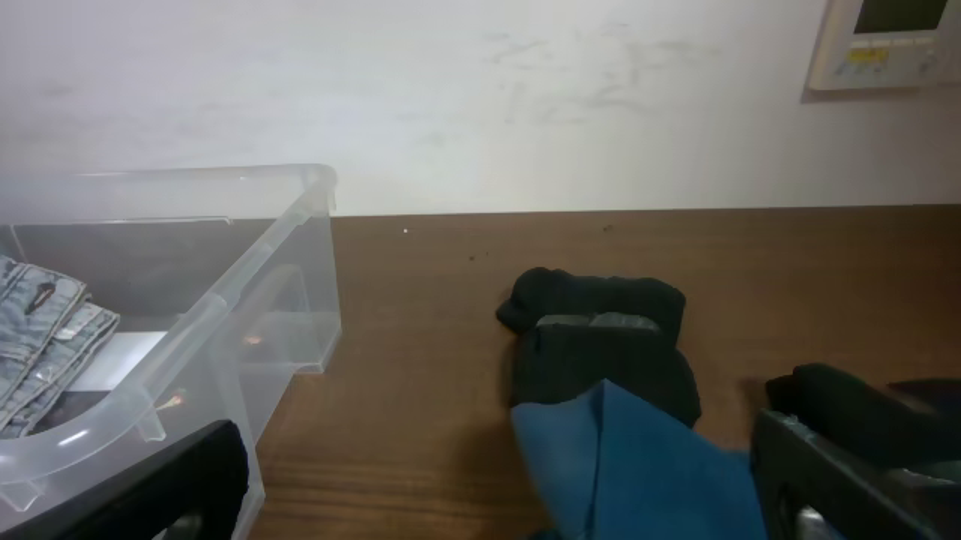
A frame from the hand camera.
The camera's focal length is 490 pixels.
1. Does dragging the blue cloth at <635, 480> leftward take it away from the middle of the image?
No
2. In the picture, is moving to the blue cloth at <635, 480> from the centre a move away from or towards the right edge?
Towards
